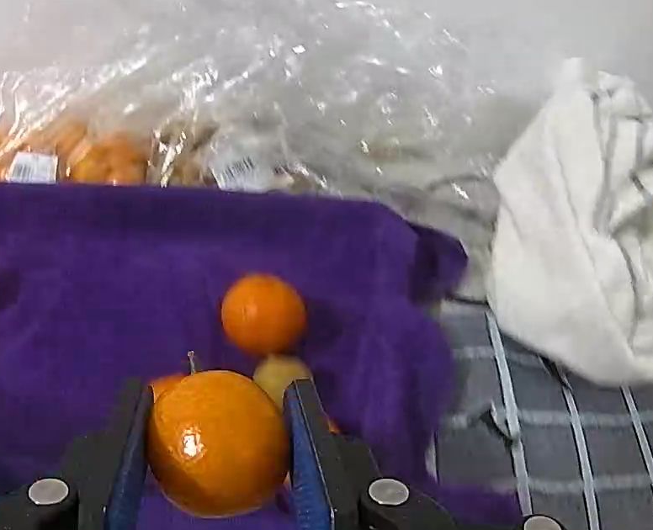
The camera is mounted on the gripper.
Q: Tell me how far into the scene the spot at [454, 440] sits, measured from the camera. (in inches)
A: 9.2 in.
Q: What is the depth value of the spot at [442, 221], in inches?
A: 14.0 in.
Q: I'm wondering how far the spot at [278, 169] is from the large orange at pixel [217, 443]. (in inches)
A: 10.6 in.
Q: How far is the spot at [263, 44] beyond the large orange at pixel [217, 443] as seen from the camera, in inches?
A: 10.8 in.
Q: Give the depth of the spot at [504, 59] relative to the camera. (in inches)
A: 14.5 in.
Q: Of the spot at [615, 1] and the spot at [111, 221], which has the smaller depth?
A: The spot at [111, 221].
Q: What is the direct line distance between the spot at [615, 1] and the spot at [442, 221], in inches?
A: 11.1 in.
